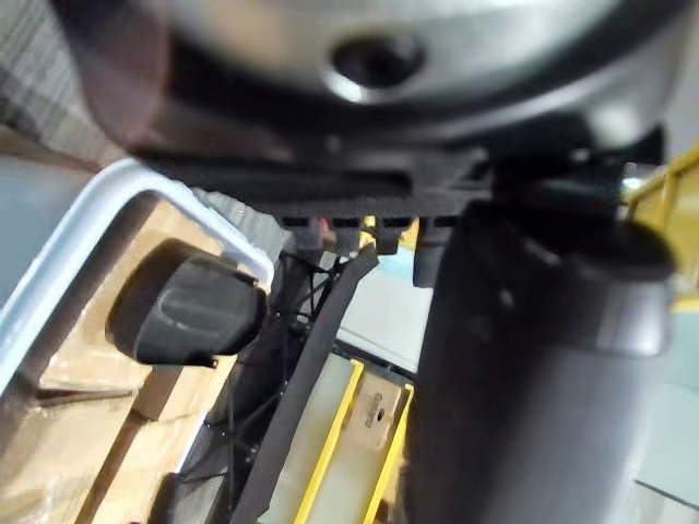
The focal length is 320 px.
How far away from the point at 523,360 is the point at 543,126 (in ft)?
0.103

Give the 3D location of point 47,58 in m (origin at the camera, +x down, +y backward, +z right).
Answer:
(-0.436, -0.599, -0.617)

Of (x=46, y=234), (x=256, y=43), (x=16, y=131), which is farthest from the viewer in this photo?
(x=16, y=131)

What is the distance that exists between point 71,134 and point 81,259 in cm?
63.0

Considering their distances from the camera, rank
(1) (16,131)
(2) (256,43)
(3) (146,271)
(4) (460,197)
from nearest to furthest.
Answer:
1. (2) (256,43)
2. (4) (460,197)
3. (3) (146,271)
4. (1) (16,131)

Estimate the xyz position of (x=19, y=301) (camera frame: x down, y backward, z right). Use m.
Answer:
(0.016, -0.277, -0.303)

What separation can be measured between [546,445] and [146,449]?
0.614 metres

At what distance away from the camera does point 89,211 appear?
0.298 meters

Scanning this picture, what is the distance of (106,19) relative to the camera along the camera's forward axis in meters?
0.035

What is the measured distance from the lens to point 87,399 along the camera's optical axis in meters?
0.366

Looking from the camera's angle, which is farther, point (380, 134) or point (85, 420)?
point (85, 420)

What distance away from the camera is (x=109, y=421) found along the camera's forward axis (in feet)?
1.343

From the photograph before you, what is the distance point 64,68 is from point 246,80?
93.4cm

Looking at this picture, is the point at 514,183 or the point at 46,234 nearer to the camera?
the point at 514,183

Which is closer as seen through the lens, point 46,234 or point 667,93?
point 667,93

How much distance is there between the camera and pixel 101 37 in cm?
3.8

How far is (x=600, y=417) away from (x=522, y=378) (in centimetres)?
1.0

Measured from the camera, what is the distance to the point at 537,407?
4.3 cm

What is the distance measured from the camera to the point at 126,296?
34.8 cm

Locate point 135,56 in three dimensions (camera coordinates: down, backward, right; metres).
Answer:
(-0.029, -0.040, -0.029)

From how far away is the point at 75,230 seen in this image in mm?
292

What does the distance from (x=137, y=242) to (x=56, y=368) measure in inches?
5.67

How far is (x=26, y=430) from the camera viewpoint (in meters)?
0.309
